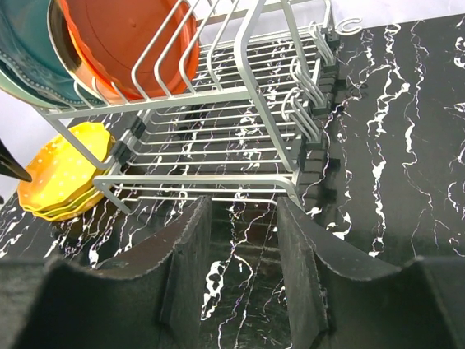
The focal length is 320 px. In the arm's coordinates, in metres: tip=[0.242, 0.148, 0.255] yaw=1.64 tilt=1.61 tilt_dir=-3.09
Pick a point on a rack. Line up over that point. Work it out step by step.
Rack: at (230, 139)
Spot straight below the gripper: (333, 337)
Error right in the image ≈ -0.116 m
Error up in the image ≈ 0.318 m
Image right, in the arm's axes = (cos(yaw), sin(yaw)) = (cos(1.64), sin(1.64)) = (-0.069, 0.998)
Image up, in the arm's axes = (-sin(yaw), cos(yaw)) = (-0.998, -0.069)
Move = error right × image right + error up × image up = -0.116 × (-0.069, 0.998) + 0.318 × (-0.998, -0.069) = (-0.309, -0.138) m
Goal = tip + move = (0.242, 0.148) + (-0.309, -0.138) = (-0.067, 0.010) m
Distance to move = √((-0.309)² + (-0.138)²) = 0.338 m
Lined up already (within 0.02 m)? 0.338 ≥ 0.02, so no
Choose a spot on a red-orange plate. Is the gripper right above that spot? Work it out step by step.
Red-orange plate: at (116, 3)
Spot straight below the gripper: (333, 337)
Error right in the image ≈ -0.130 m
Error up in the image ≈ 0.266 m
Image right, in the arm's axes = (cos(yaw), sin(yaw)) = (cos(1.64), sin(1.64)) = (-0.069, 0.998)
Image up, in the arm's axes = (-sin(yaw), cos(yaw)) = (-0.998, -0.069)
Move = error right × image right + error up × image up = -0.130 × (-0.069, 0.998) + 0.266 × (-0.998, -0.069) = (-0.256, -0.148) m
Goal = tip + move = (0.242, 0.148) + (-0.256, -0.148) = (-0.014, 0.000) m
Distance to move = √((-0.256)² + (-0.148)²) = 0.296 m
Lined up (within 0.02 m)? 0.296 ≥ 0.02, so no
